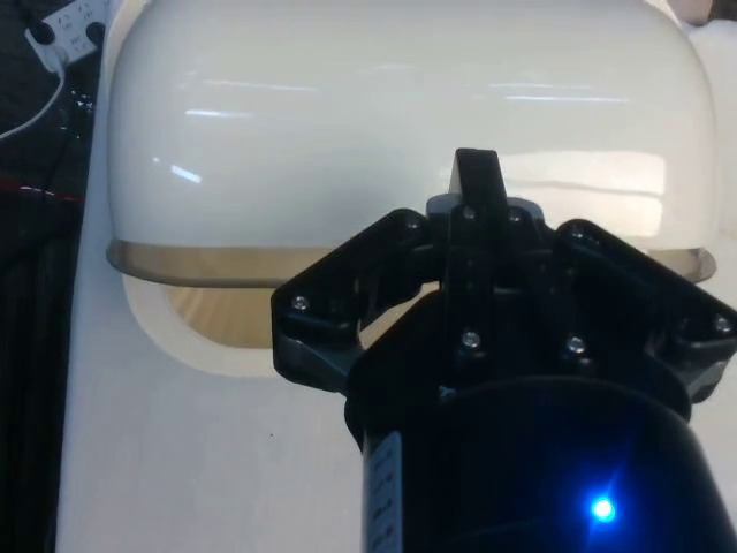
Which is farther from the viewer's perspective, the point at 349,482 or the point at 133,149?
the point at 349,482

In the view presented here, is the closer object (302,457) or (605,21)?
(605,21)

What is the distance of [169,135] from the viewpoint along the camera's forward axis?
0.31 metres

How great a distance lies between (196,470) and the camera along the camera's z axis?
657 millimetres

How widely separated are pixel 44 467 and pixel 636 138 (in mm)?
1306

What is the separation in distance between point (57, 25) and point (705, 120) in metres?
1.15

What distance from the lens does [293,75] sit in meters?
0.31

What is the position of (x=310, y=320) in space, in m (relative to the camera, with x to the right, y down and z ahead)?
(-0.013, 0.007, 0.154)

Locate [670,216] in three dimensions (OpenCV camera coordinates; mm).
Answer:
(144, -35, 340)

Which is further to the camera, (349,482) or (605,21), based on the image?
(349,482)

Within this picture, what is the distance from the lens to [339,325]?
15.5 cm

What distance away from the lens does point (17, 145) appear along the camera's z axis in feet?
4.27

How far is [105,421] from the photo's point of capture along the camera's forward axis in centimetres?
63.9

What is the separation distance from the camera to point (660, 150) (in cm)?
33.5

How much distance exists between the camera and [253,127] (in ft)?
1.02

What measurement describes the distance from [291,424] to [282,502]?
0.269 ft

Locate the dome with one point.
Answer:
(404,104)

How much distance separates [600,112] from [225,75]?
0.562 feet
